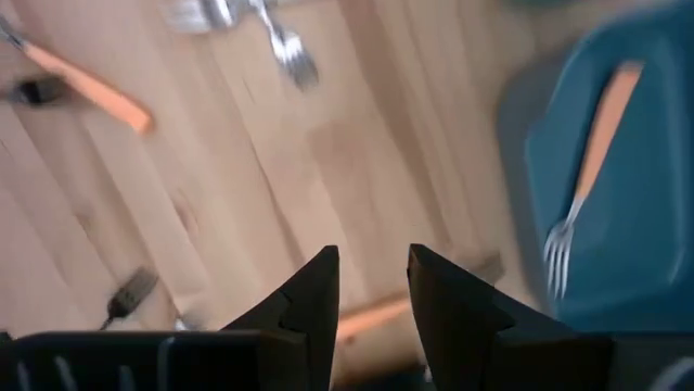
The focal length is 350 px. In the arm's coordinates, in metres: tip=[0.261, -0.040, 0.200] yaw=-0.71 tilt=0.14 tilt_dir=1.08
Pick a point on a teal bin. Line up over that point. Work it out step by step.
Teal bin: at (630, 293)
Going straight down, the gripper lands at: (363, 166)
Offset right in the picture ≈ 0.259 m
Offset up in the picture ≈ -0.120 m
Picture right, in the arm's axes = (cos(yaw), sin(yaw)) = (cos(-0.71), sin(-0.71)) = (0.758, -0.652)
Picture up, in the arm's axes = (-sin(yaw), cos(yaw)) = (0.652, 0.758)
Move = offset right × picture right + offset up × picture up = 0.259 × (0.758, -0.652) + (-0.120) × (0.652, 0.758) = (0.118, -0.260) m
Target = tip + move = (0.261, -0.040) + (0.118, -0.260) = (0.379, -0.300) m
Distance to move = √(0.118² + (-0.260)²) = 0.286 m
Lined up before the move (within 0.02 m)? 0.286 ≥ 0.02, so no
